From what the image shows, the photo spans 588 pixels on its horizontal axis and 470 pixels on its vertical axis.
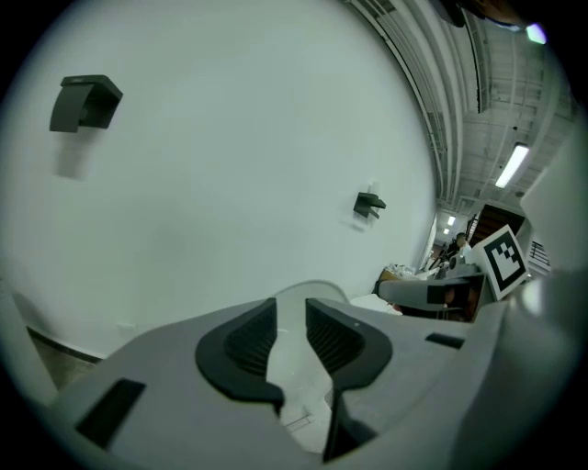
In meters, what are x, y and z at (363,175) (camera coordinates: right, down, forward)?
(0.363, -0.295, 0.647)

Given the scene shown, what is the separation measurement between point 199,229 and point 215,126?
0.941 ft

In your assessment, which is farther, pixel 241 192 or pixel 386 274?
pixel 386 274

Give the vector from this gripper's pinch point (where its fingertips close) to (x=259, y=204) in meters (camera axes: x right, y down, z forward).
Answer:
(-0.114, -0.141, 0.310)

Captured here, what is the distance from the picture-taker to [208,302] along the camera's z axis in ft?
1.345

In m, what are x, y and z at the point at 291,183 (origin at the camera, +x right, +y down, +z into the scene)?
(-0.007, -0.168, 0.456)

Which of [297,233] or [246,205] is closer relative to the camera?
[246,205]

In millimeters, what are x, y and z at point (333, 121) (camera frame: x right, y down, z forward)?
(160, -451, 463)

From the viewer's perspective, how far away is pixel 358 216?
71.8cm

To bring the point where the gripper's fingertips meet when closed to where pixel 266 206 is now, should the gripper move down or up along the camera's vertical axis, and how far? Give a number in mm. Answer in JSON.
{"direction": "up", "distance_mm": 138}

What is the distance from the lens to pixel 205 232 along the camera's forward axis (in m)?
0.356

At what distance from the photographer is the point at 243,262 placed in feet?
1.464

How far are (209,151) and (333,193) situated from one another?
47.6cm

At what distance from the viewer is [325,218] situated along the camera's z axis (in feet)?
1.924

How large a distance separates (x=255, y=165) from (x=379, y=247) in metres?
1.075

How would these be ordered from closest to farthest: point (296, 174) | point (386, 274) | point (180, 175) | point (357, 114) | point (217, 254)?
point (180, 175), point (217, 254), point (296, 174), point (357, 114), point (386, 274)

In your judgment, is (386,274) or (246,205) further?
(386,274)

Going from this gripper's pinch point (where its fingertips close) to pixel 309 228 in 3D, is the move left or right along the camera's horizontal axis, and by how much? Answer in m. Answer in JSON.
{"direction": "right", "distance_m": 0.054}

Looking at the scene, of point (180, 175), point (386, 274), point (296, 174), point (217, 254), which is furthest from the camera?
point (386, 274)

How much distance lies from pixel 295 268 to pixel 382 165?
0.809m

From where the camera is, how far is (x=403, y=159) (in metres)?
0.895

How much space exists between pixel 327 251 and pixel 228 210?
476 millimetres

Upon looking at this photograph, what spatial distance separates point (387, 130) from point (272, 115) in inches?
31.78

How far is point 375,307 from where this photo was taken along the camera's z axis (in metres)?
0.771

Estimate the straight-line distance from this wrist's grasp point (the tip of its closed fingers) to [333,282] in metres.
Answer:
0.736

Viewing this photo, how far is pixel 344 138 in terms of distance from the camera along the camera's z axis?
51.7 cm

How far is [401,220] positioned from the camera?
3.830 feet
